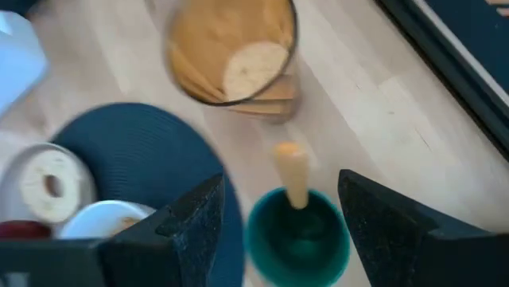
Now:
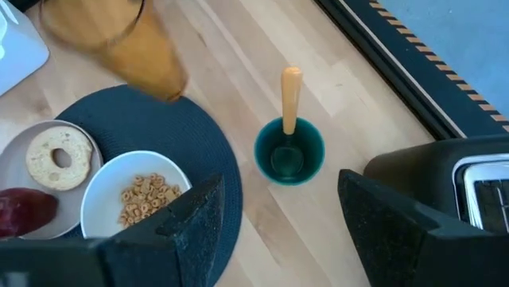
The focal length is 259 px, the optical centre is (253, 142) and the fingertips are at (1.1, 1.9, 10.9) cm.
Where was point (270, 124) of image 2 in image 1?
[271, 196]
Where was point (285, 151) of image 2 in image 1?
[297, 216]
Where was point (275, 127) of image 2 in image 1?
[278, 200]
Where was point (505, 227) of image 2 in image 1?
out of view
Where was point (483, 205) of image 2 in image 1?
out of view
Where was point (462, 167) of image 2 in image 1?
out of view
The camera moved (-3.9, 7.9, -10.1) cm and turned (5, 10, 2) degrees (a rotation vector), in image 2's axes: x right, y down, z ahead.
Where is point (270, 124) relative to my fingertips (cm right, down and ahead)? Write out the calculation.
In image 1: (271, 196)
Lens distortion: small
Without the rotation = (271, 196) rotated by (-5, -10, -2) degrees = (228, 220)
Parallax in y = 220 - 124 = 96 px
Pixels from centre = 220 - 142 = 78 px
Depth = (focal length × move down - pixels from centre × move ahead) / parallax = (259 × 7.9 - 78 × (-10.1)) / 96 = (2046.1 - (-787.8)) / 96 = 2833.9 / 96 = 29.5 cm
Right of the camera = (x - centre x) × depth / focal length = (270 - 253) × 29.5 / 259 = 1.9 cm
Down from the camera = (y - centre y) × depth / focal length = (124 - 142) × 29.5 / 259 = -2.1 cm
Offset = (right, down, depth) - fingertips = (1.9, -2.1, 29.5) - (1.1, 1.9, 10.9) = (0.8, -4.0, 18.6) cm
Between the fingers? no
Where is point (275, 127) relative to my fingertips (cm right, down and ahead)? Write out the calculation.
In image 1: (278, 200)
Lens distortion: small
Without the rotation = (278, 200) rotated by (-5, -10, -2) degrees = (235, 224)
Parallax in y = 224 - 127 = 97 px
Pixels from centre = 224 - 142 = 82 px
Depth = (focal length × move down - pixels from centre × move ahead) / parallax = (259 × 7.9 - 82 × (-10.1)) / 97 = (2046.1 - (-828.2)) / 97 = 2874.3 / 97 = 29.6 cm
Right of the camera = (x - centre x) × depth / focal length = (275 - 253) × 29.6 / 259 = 2.5 cm
Down from the camera = (y - centre y) × depth / focal length = (127 - 142) × 29.6 / 259 = -1.7 cm
Offset = (right, down, depth) - fingertips = (2.5, -1.7, 29.6) - (1.1, 1.9, 10.9) = (1.4, -3.6, 18.7) cm
Between the fingers? no
